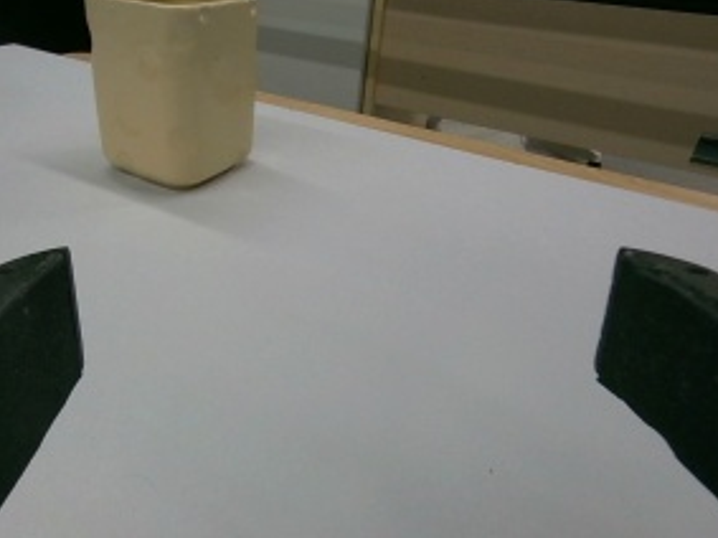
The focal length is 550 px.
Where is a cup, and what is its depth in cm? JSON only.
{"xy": [171, 31], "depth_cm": 29.2}
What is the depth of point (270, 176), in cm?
37.4
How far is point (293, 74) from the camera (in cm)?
165.7
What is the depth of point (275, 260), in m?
0.282
